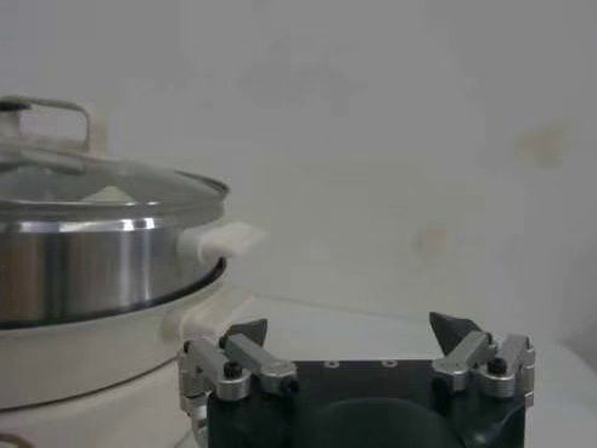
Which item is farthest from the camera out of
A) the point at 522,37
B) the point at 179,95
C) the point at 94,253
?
the point at 179,95

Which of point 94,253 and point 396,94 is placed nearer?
point 94,253

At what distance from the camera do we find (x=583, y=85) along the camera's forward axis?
572mm

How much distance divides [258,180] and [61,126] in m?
0.356

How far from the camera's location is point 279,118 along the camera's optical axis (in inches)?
26.07

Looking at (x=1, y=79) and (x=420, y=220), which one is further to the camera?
(x=1, y=79)

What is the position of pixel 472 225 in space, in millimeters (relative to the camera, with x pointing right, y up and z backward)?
(284, -3, -633)

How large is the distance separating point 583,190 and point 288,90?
49.5 cm

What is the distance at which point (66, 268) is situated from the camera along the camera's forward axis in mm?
251

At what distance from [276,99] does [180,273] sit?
16.88 inches

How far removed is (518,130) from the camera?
598 millimetres

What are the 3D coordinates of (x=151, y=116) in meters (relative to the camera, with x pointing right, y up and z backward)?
(-0.246, 0.180, -0.698)

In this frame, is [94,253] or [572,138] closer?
[94,253]

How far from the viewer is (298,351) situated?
21.21 inches

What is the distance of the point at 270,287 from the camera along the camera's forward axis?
70.8 cm

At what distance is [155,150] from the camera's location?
2.315 ft

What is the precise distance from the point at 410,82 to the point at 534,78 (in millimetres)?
188

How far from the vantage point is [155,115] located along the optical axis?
0.697 meters

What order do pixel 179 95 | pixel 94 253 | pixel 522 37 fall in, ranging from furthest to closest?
pixel 179 95, pixel 522 37, pixel 94 253

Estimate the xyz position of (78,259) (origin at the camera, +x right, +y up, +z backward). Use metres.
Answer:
(-0.133, -0.022, -0.254)

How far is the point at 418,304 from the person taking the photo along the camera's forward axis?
2.193 feet

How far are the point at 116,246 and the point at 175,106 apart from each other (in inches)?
18.90

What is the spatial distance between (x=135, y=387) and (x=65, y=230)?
0.413 ft
